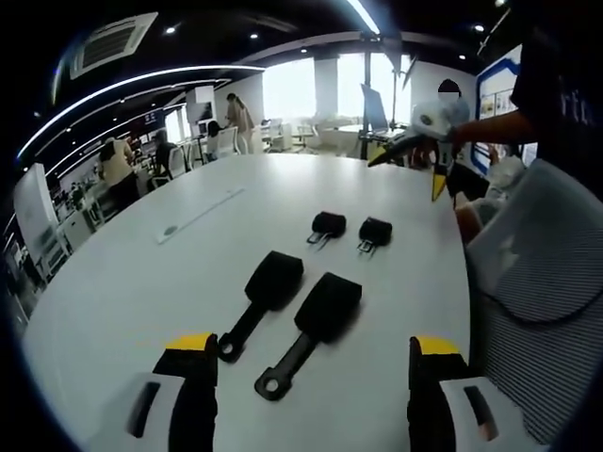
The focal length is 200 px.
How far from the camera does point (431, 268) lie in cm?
27.0

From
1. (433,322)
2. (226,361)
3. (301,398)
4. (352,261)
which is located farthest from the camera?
(352,261)

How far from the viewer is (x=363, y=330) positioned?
0.205m

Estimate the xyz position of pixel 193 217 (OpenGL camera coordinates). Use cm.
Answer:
(-29.2, 6.1, -43.7)

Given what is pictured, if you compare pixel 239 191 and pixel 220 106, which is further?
pixel 220 106

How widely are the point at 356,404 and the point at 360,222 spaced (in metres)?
0.310

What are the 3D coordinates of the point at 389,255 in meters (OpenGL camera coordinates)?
(0.127, -0.023, -0.301)

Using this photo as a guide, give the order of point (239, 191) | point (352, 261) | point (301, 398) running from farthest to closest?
1. point (239, 191)
2. point (352, 261)
3. point (301, 398)

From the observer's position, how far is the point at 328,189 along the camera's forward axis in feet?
1.657

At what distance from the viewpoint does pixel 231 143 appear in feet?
7.726

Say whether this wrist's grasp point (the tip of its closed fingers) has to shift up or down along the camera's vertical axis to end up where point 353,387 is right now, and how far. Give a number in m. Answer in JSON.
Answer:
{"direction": "down", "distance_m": 0.085}

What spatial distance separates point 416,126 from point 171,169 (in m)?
2.165

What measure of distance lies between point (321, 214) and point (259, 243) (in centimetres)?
12.2

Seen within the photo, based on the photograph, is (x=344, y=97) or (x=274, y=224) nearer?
(x=274, y=224)

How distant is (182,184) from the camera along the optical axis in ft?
2.242

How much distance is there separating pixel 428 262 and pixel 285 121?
4865mm

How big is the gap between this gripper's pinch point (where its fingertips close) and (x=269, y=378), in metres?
0.093

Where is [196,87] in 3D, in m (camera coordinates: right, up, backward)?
(-3.016, 4.102, -3.442)

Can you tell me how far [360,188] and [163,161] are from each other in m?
2.157

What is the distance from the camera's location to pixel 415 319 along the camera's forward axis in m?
0.207

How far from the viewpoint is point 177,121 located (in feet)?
13.295

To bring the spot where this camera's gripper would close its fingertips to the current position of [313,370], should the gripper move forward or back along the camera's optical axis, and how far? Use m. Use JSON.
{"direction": "forward", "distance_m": 0.057}

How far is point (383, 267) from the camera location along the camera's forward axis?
280 mm

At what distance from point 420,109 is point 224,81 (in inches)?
249.79

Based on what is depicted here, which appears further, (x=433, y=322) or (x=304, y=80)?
(x=304, y=80)

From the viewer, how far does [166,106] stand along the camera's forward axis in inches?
151.30

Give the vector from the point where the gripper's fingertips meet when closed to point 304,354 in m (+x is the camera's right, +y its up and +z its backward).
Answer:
(-0.009, -0.058, -0.067)
